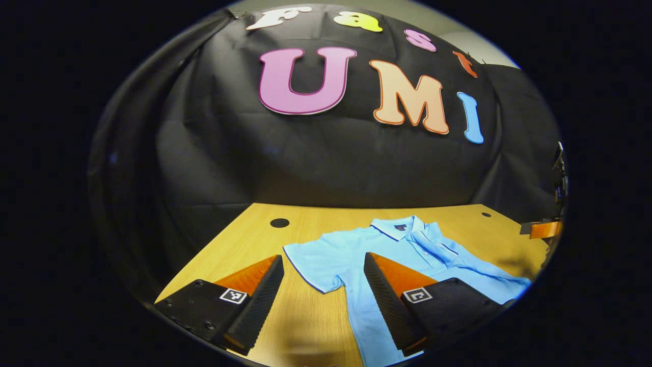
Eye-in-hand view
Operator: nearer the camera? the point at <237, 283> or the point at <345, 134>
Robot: The point at <237, 283>.
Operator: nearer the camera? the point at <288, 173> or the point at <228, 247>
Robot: The point at <228, 247>.
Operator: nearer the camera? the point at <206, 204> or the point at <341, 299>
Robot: The point at <341, 299>.
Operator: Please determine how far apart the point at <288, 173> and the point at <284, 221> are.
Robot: 7.7 inches.
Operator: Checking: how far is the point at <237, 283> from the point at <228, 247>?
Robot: 10.6 inches.
